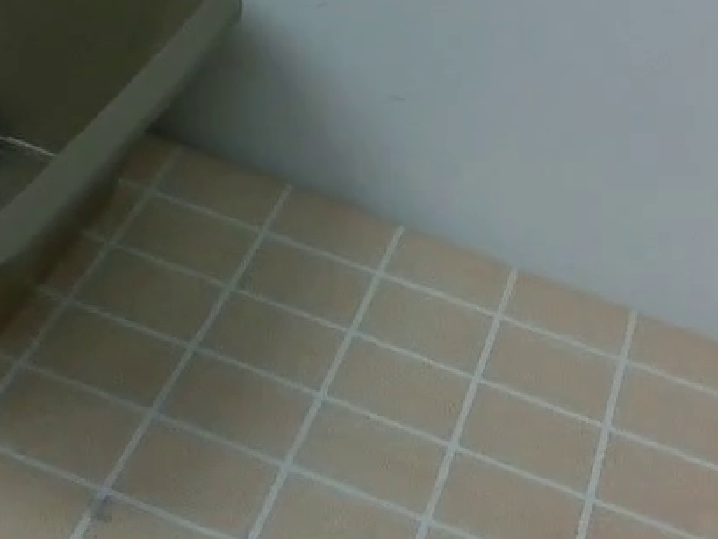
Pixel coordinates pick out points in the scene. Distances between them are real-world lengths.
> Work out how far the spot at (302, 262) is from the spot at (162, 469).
13.2 centimetres
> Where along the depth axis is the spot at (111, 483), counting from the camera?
49.0 centimetres
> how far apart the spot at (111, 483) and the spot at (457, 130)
21.5 centimetres
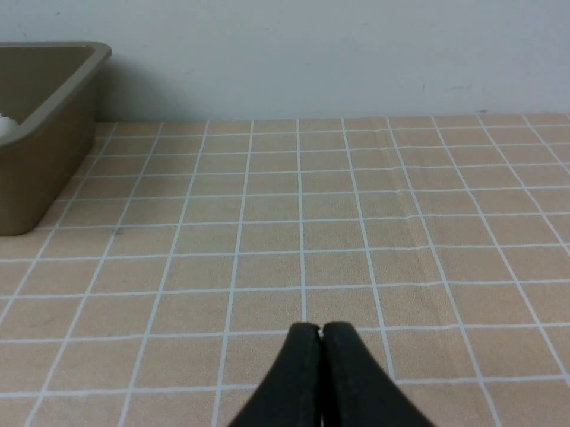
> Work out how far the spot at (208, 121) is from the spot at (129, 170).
11.9 centimetres
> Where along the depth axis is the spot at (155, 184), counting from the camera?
48.1 centimetres
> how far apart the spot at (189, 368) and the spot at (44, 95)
37.4 centimetres
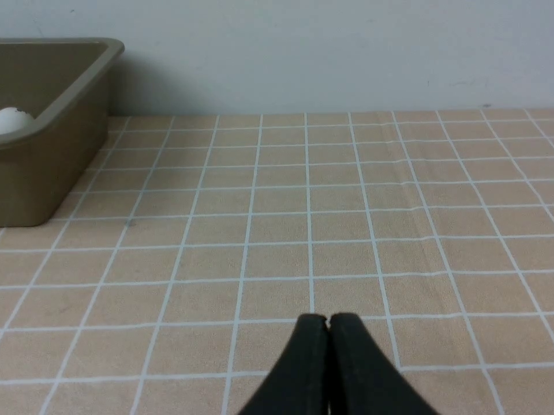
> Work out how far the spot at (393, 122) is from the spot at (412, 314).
28.1 centimetres
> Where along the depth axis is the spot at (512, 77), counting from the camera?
55.7 centimetres
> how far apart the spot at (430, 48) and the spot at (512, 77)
9.8 centimetres
